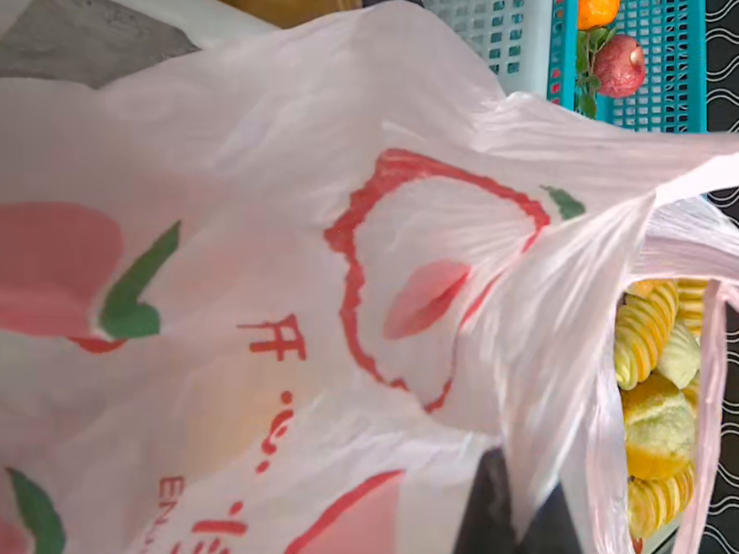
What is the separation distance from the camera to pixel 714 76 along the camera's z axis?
0.660 metres

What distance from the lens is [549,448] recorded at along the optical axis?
0.268 feet

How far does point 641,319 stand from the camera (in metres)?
0.557

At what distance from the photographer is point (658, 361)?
57.5 centimetres

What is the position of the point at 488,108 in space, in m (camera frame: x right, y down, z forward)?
(0.031, -0.041, 0.143)

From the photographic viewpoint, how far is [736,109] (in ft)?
2.095

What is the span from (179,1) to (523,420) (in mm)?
175

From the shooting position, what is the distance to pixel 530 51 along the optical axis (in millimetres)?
320

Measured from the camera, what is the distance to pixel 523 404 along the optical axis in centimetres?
9.0

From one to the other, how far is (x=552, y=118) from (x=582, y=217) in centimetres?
3.8

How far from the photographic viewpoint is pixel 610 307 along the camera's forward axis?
90 mm

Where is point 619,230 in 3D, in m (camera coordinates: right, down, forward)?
(0.046, -0.007, 0.099)

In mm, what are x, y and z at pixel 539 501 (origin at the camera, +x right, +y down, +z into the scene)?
(24, 29, 82)

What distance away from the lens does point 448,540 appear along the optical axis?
11.2 centimetres
